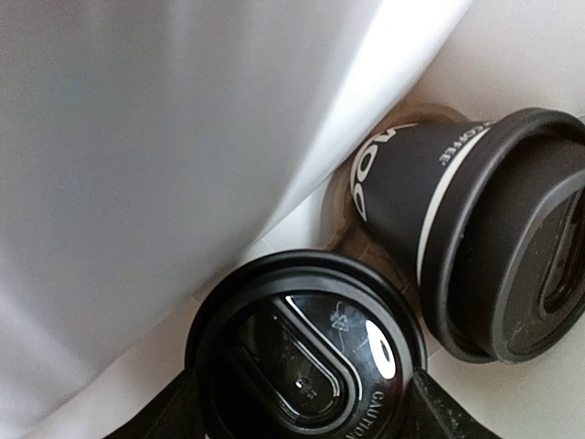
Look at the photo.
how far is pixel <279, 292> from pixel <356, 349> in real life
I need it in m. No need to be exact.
0.03 m.
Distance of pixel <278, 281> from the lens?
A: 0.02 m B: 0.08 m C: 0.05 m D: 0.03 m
B
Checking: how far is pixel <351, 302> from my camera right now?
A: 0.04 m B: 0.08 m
B
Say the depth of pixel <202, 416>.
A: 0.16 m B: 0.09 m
B
